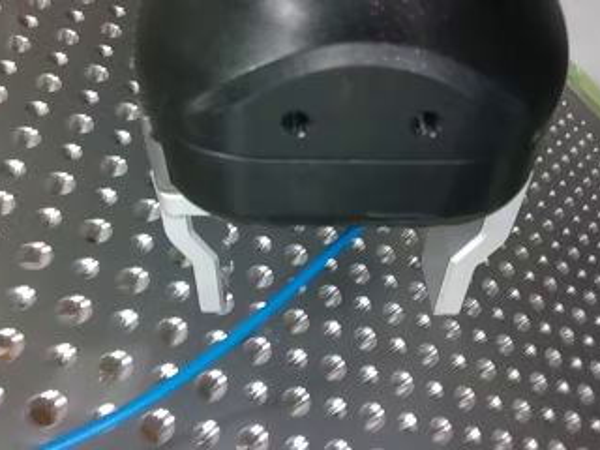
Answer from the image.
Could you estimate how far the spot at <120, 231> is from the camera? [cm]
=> 22.7 cm
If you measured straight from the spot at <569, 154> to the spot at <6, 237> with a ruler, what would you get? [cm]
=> 44.8 cm
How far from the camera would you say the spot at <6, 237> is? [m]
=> 0.205 m
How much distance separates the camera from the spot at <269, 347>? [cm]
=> 23.9 cm
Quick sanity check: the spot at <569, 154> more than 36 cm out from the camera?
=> yes
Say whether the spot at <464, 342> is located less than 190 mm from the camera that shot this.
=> no
